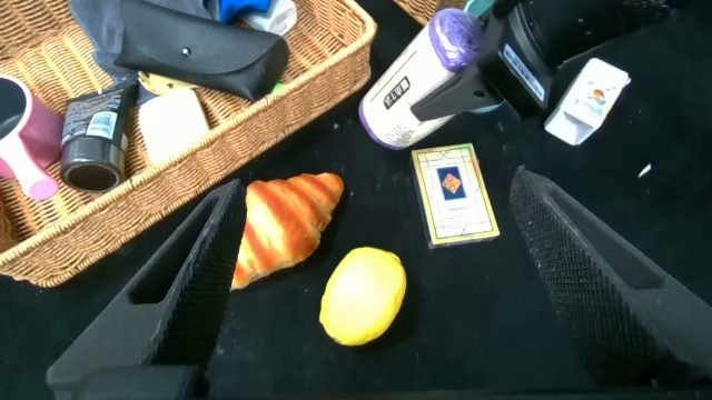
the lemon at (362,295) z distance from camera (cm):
26.5
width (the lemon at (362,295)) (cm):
5.9
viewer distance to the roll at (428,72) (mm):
254
